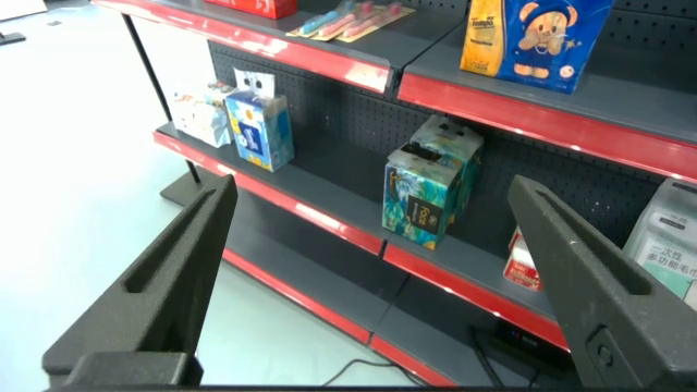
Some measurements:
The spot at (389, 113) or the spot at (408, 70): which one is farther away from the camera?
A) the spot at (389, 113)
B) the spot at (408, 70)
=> A
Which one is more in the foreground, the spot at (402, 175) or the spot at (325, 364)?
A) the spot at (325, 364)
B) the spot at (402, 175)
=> B
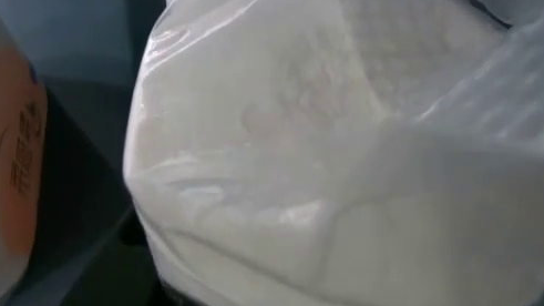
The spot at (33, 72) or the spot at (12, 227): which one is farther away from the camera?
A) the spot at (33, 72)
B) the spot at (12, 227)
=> A
